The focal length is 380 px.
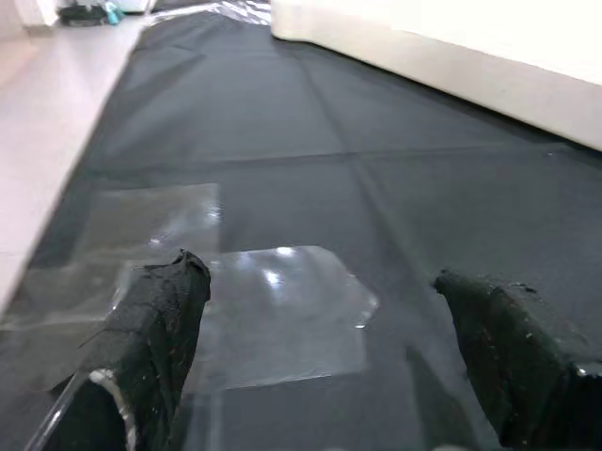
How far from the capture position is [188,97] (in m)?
0.293

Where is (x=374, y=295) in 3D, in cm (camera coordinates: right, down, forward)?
(2.8, 2.7, 15.1)

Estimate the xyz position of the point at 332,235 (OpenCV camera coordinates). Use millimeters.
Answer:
(13, 4, 178)

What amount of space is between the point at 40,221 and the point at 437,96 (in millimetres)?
292

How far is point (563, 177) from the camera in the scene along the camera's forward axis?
0.229 metres

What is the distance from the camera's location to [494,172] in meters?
0.229

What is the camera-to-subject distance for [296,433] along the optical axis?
11.0 cm

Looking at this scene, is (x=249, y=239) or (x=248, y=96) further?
(x=248, y=96)

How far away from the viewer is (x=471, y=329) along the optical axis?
0.086 m

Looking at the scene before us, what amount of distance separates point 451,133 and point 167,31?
349mm

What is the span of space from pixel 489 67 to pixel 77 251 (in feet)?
0.972

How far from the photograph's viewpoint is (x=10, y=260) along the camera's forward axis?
0.528ft

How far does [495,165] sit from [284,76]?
0.192 metres

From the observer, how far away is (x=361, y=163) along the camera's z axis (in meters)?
0.229

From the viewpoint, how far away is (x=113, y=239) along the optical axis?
17.1 cm

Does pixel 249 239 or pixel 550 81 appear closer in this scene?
pixel 249 239

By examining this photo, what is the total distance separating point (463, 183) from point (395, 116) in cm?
9.1

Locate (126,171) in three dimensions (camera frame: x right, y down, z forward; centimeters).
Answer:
(-10.1, -3.1, 21.5)

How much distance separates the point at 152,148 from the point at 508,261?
0.206 m

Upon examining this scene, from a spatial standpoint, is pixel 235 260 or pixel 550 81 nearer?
pixel 235 260

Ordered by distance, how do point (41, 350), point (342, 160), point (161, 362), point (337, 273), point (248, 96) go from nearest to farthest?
1. point (161, 362)
2. point (41, 350)
3. point (337, 273)
4. point (342, 160)
5. point (248, 96)

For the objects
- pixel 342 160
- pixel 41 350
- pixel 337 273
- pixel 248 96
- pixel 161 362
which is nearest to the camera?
pixel 161 362

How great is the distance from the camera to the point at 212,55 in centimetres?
36.8
